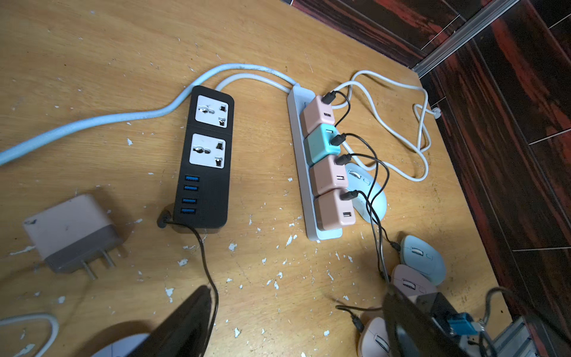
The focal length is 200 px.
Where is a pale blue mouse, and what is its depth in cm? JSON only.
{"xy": [423, 256], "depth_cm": 33.8}
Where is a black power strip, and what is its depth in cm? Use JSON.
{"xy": [206, 154], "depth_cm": 21.5}
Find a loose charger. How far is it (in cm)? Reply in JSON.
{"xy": [70, 232], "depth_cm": 15.4}
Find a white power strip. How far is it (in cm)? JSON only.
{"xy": [302, 160], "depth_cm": 28.8}
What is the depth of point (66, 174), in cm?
18.0
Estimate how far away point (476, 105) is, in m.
0.578
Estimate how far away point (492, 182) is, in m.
0.543
